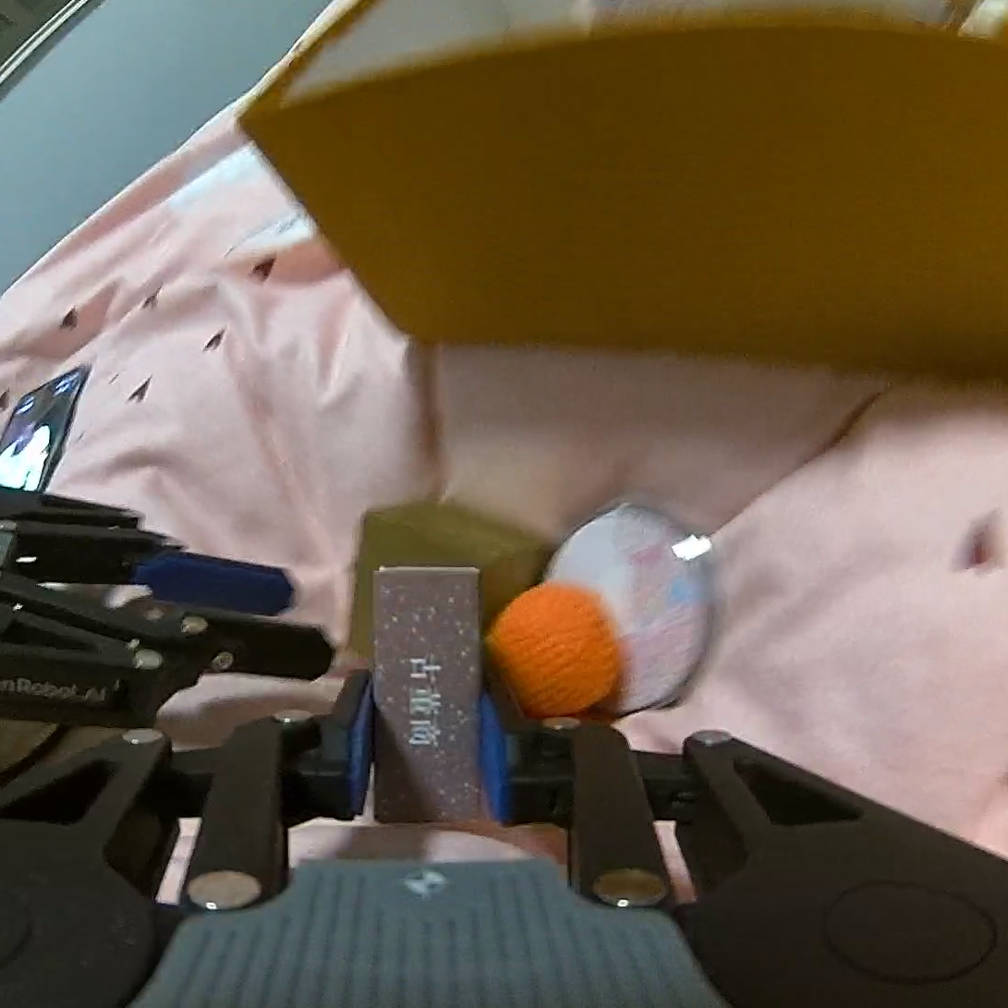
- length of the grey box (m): 0.049
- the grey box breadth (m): 0.020
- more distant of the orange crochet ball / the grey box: orange crochet ball
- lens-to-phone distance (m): 0.337
